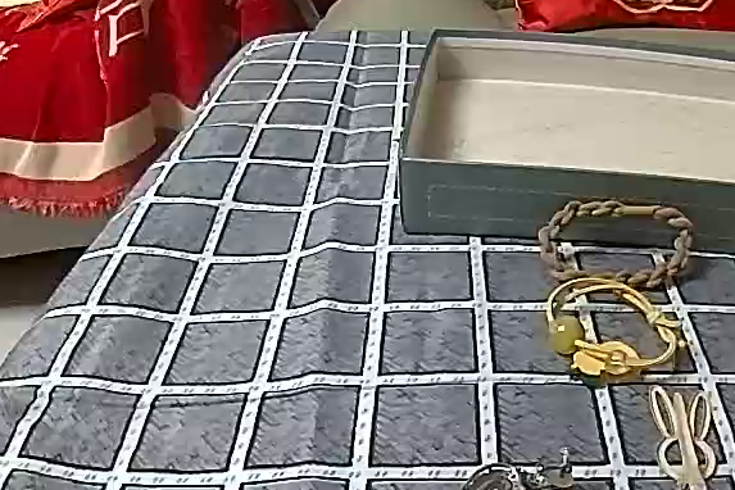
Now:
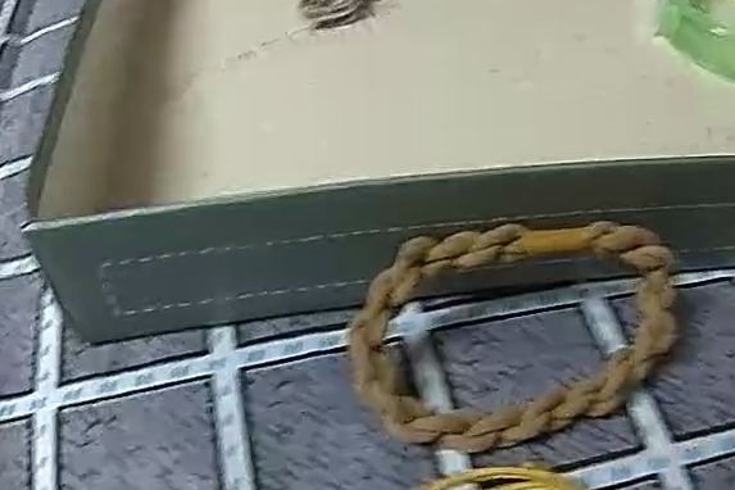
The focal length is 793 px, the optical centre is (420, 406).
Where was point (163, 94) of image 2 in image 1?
[446, 146]
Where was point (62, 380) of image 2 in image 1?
[391, 243]
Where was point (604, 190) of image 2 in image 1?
[665, 190]
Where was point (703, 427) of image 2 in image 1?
[701, 303]
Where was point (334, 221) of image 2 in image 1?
[540, 184]
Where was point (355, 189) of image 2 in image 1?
[552, 170]
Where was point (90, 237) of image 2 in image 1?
[431, 169]
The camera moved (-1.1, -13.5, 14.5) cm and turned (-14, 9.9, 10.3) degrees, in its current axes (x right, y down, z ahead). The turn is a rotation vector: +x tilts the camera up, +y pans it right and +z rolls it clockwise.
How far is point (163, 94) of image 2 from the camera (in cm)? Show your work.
Same point in image 1: (446, 146)
Lens distortion: too large to triangulate
Depth by eye ≈ 20.7 cm
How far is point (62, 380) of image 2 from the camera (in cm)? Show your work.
Same point in image 1: (391, 243)
Lens distortion: too large to triangulate
Depth by eye ≈ 15.6 cm
